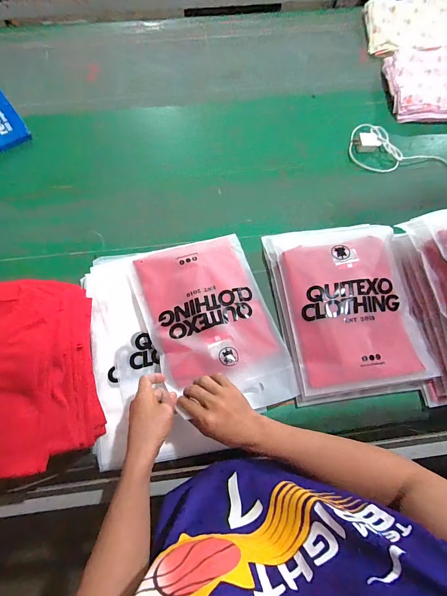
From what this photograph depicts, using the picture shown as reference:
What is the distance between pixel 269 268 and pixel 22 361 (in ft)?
1.55

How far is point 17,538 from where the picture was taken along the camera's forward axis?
1250 millimetres

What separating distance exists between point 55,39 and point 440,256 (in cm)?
120.4

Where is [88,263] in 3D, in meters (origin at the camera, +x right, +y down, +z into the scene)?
(-0.291, -0.070, 0.671)

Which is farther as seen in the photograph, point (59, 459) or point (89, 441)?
point (59, 459)

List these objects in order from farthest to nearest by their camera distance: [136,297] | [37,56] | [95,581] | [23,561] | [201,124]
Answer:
[23,561], [37,56], [201,124], [136,297], [95,581]

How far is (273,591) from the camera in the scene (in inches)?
9.10

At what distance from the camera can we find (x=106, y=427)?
53.2 centimetres

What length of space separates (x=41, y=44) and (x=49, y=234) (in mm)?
682

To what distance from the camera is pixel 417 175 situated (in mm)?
796

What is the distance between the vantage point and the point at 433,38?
984mm

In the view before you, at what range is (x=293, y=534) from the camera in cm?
30.1

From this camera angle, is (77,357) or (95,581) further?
(77,357)

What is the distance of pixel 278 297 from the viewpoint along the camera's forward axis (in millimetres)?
636

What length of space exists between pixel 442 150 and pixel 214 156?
1.868 ft

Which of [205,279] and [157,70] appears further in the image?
[157,70]

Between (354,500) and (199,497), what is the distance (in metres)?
0.21

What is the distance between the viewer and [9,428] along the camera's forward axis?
408 mm

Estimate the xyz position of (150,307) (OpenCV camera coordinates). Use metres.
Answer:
(-0.142, 0.021, 0.602)

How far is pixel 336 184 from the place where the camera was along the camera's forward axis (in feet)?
2.59

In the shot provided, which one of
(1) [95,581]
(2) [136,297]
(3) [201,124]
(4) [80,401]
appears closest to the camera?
(1) [95,581]

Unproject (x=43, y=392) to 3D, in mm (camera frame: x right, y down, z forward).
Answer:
(-265, 140, 441)

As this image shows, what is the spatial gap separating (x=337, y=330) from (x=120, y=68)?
0.88 meters
